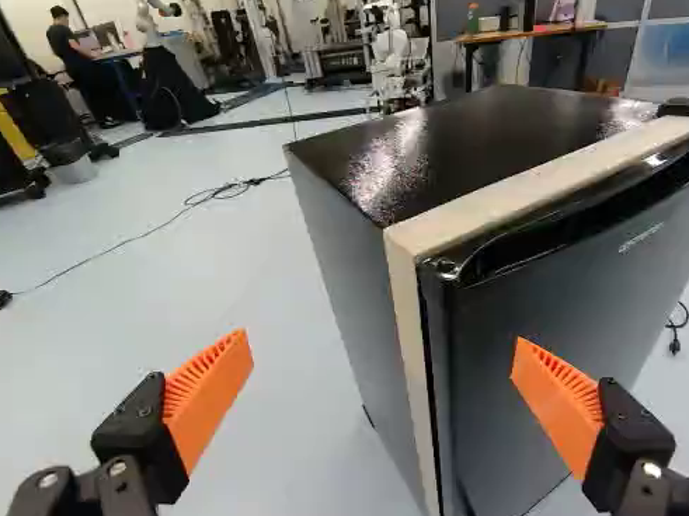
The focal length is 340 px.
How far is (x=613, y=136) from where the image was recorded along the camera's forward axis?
13.82 inches

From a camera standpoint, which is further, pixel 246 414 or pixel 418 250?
pixel 246 414

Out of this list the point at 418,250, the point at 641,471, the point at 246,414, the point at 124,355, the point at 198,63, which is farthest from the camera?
the point at 198,63

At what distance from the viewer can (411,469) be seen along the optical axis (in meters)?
0.617

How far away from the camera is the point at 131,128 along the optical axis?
5324mm

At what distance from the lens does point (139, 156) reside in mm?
4159

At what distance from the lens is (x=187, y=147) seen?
412.0 cm

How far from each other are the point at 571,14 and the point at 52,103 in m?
4.614

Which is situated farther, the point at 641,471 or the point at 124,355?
the point at 124,355

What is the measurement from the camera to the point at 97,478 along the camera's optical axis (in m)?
0.106

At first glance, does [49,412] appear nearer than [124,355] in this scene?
Yes

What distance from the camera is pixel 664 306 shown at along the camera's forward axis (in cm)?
44.0

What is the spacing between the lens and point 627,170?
29.8cm

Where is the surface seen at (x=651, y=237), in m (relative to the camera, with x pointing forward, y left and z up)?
(0.312, -0.321, 0.022)

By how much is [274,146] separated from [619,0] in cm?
324.1

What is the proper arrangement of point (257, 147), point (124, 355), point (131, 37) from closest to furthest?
point (124, 355) → point (257, 147) → point (131, 37)

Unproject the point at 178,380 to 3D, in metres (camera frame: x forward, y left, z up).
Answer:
(0.144, 0.067, -0.051)

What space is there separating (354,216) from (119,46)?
20.806 ft

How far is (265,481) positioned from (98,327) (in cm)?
115.5

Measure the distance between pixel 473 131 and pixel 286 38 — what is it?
7881 mm

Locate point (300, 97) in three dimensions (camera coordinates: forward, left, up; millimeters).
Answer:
(5501, 655, 2527)

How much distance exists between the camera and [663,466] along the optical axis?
92 millimetres

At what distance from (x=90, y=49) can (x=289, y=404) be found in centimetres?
596.7
